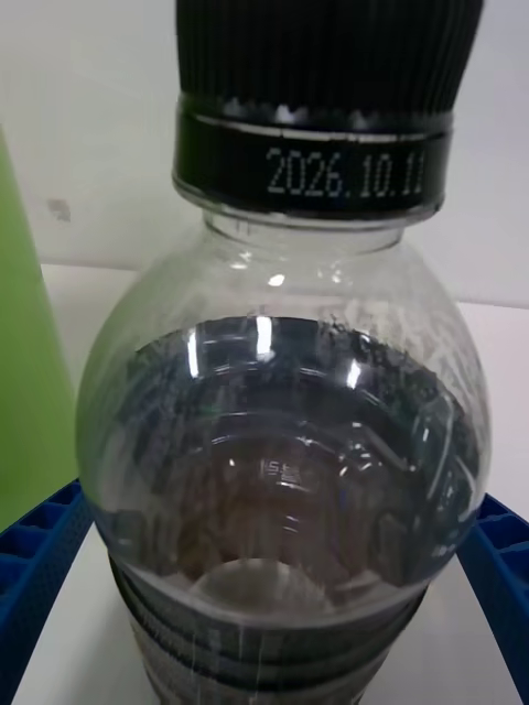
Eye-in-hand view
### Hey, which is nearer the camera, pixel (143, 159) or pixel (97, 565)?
pixel (97, 565)

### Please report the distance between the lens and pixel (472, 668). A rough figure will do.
15 centimeters

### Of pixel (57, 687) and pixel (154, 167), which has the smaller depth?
pixel (57, 687)

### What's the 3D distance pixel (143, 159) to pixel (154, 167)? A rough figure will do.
1 centimeter

